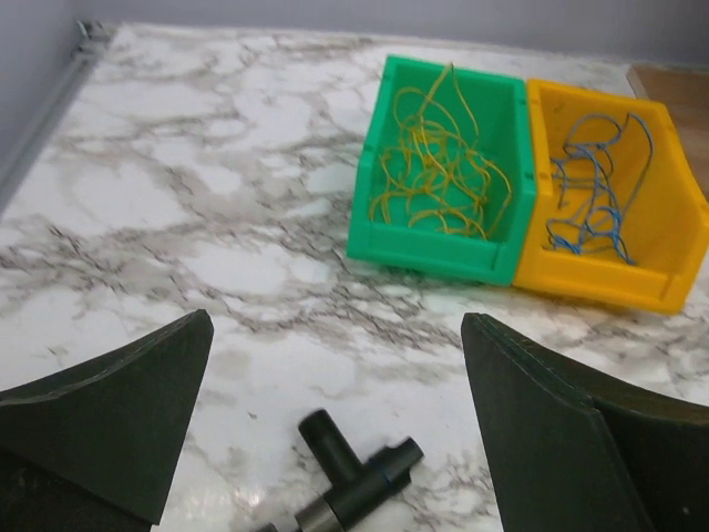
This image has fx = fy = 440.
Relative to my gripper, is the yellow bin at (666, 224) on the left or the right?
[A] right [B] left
A
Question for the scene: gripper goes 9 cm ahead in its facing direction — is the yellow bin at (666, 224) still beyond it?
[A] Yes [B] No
A
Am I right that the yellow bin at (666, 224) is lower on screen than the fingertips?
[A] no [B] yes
A
